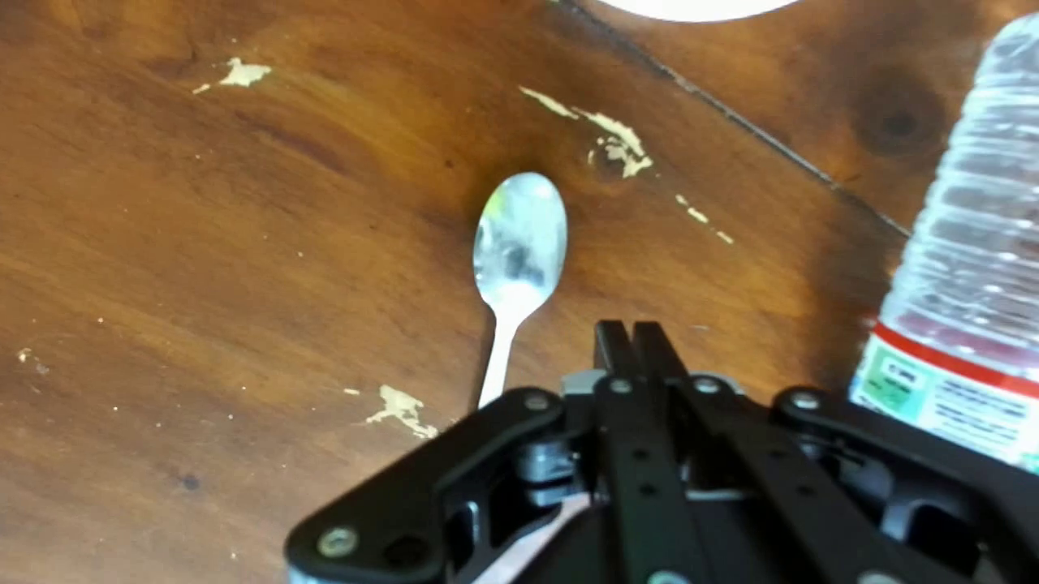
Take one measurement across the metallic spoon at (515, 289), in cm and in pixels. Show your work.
Physical span ~ 2.6 cm
Edge pixels: (477, 289), (554, 289)
Span in the image = 554 - 477 = 77 px
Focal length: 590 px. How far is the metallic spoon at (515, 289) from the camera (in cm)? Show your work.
Distance from the camera = focal length * physical span / span in the image = 590 * 2.6 / 77 = 19.9 cm
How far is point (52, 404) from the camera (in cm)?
21.4
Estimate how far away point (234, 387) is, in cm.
21.6
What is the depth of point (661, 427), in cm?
10.7
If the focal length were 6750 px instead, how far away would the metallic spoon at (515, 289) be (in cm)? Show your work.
Distance from the camera = focal length * physical span / span in the image = 6750 * 2.6 / 77 = 227.9 cm
